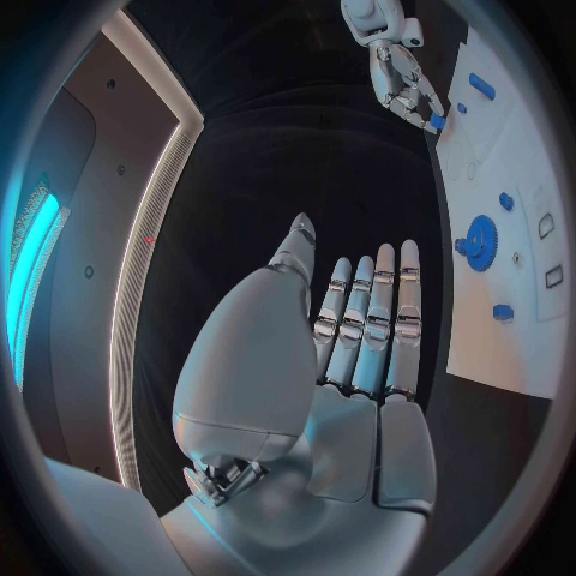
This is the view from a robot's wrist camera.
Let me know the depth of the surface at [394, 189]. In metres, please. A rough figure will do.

0.57 metres, roughly.

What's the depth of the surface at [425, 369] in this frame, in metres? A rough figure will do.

Looks like 0.41 metres.

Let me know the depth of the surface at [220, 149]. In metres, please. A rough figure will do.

Close to 0.99 metres.

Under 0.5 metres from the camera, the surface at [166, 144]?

No

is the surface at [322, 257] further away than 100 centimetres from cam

No

